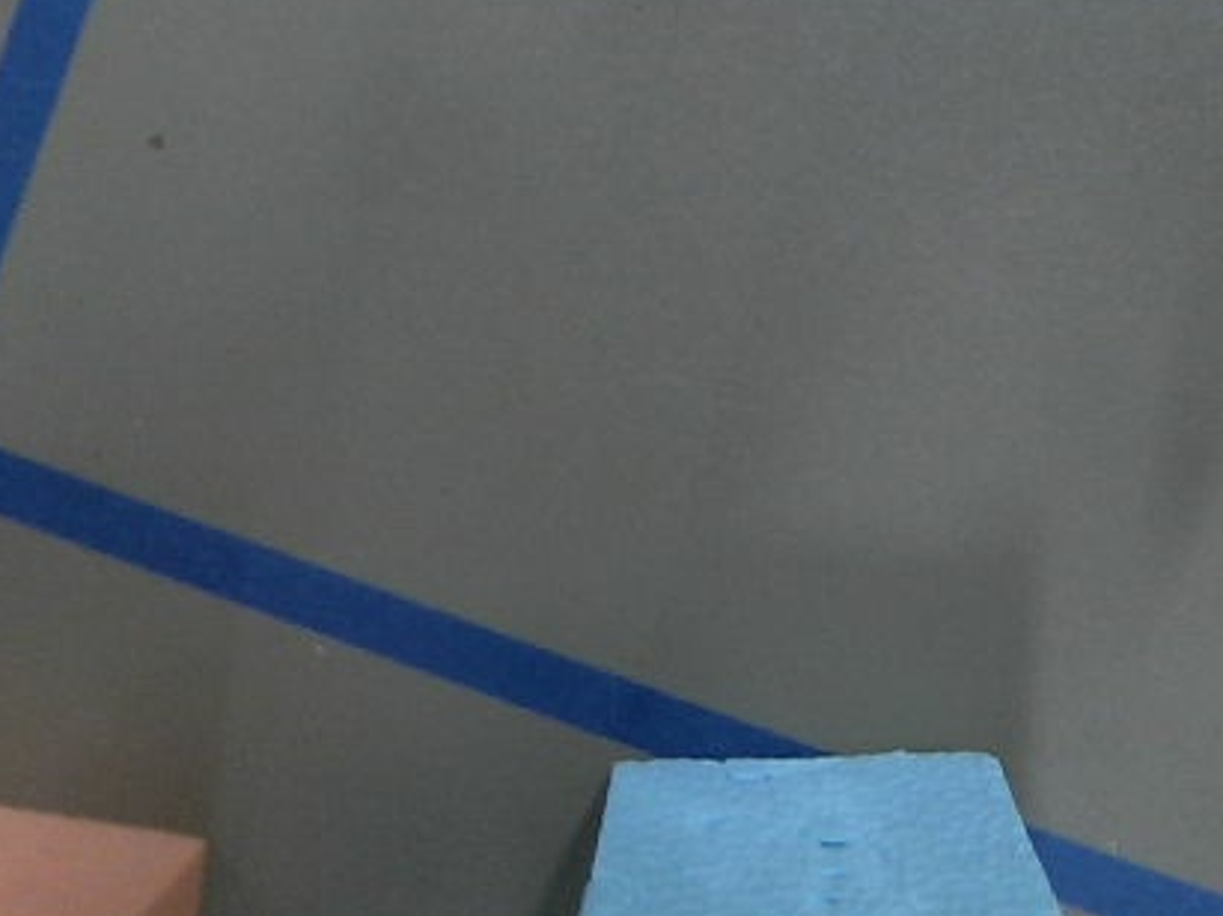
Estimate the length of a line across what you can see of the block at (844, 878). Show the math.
Actual span ≈ 5.6 cm
Endpoints: (590, 878), (1042, 878)
Apparent span = 1042 - 590 = 452 px
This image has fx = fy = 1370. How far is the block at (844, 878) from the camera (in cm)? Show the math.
Depth = focal length × actual span / apparent span = 1370 × 5.6 / 452 = 17.0 cm
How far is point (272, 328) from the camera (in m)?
0.205
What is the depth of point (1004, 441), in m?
0.207
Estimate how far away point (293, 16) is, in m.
0.202
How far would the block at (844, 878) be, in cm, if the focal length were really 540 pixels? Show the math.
Depth = focal length × actual span / apparent span = 540 × 5.6 / 452 = 6.7 cm
